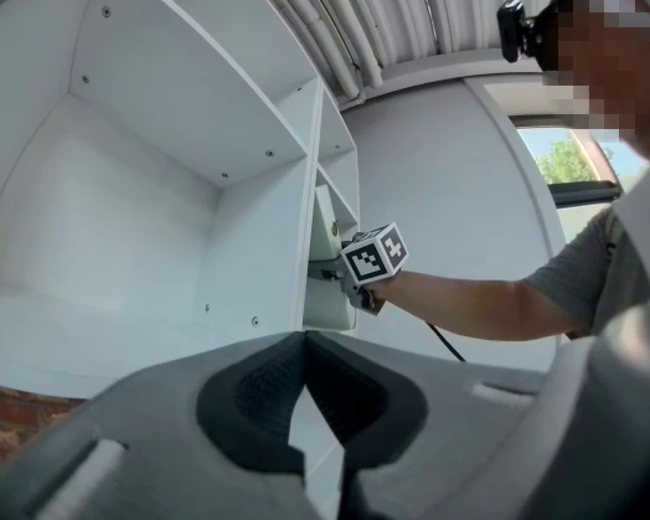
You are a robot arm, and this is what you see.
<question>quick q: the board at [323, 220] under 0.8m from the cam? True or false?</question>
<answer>True</answer>
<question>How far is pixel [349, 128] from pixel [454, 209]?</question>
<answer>Somewhere around 86cm.</answer>
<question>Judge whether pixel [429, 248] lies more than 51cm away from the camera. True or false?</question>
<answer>True</answer>
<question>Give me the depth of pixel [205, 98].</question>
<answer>That's 16cm.</answer>
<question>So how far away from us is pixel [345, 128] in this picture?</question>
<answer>Estimated at 52cm.</answer>
